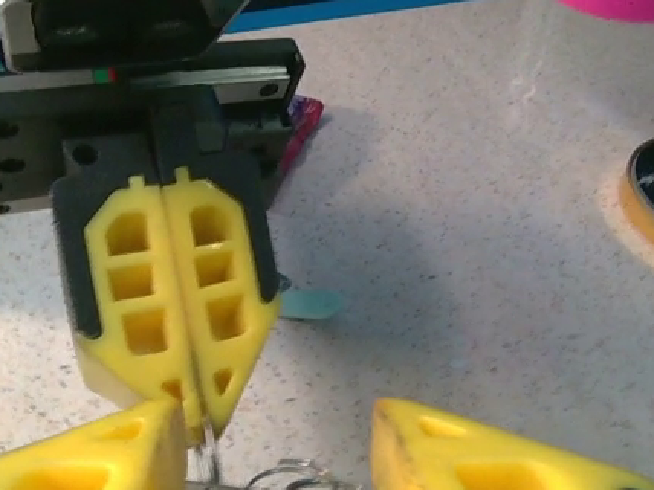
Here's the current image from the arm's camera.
At what distance from the camera does pixel (170, 223) appear? (Unit: cm)
14.2 cm
Pixel (338, 380) further away than pixel (142, 191)? Reply YES or NO.
YES
From the camera's viewpoint, is pixel (31, 78) closer in than pixel (341, 359)? Reply YES or NO.
YES
Depth of pixel (179, 368) from the viewer? (Unit: cm)
13.8 cm
